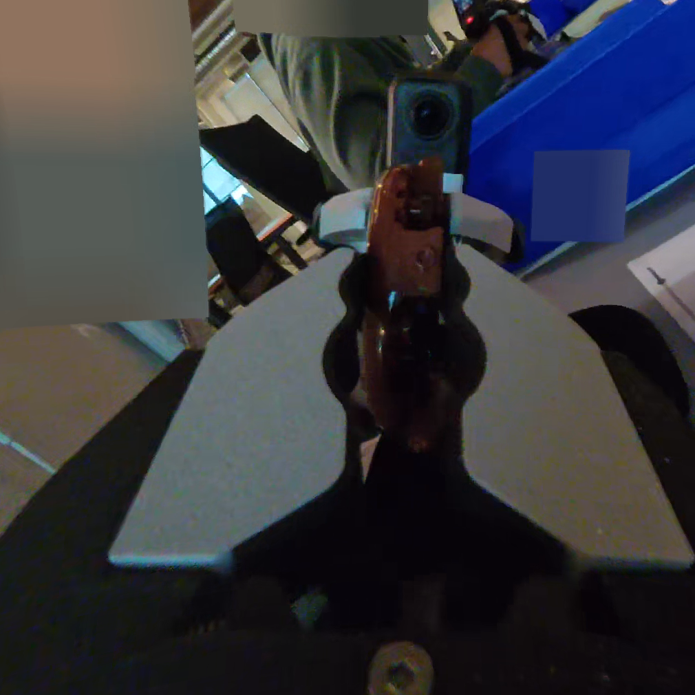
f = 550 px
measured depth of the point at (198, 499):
2.9 in.
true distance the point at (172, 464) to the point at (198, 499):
0.3 in.
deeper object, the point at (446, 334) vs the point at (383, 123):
The point at (383, 123).
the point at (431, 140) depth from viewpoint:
11.2 in.
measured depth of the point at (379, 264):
5.2 in.
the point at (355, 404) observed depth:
12.9 in.
